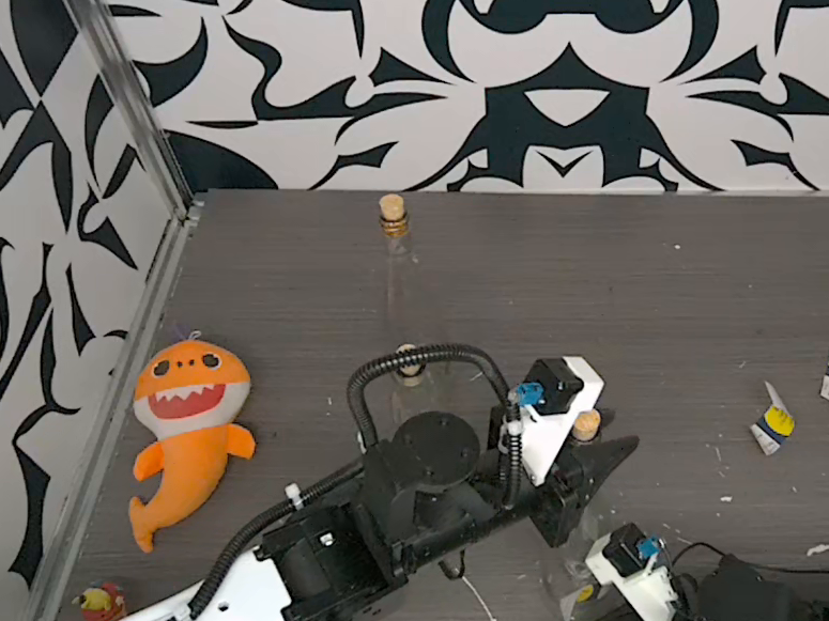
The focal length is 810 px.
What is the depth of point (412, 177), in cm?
124.3
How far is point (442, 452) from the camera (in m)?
0.511
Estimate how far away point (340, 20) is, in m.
1.045
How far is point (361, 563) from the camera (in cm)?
53.0
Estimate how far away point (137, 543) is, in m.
0.890
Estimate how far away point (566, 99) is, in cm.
114.0
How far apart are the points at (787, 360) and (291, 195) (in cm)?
77.3
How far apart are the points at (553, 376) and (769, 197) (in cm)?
82.2
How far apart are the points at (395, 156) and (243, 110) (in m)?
0.220
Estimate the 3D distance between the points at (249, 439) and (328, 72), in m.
0.501
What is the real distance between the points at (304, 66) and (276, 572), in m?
0.770
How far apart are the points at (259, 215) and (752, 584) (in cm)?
90.8
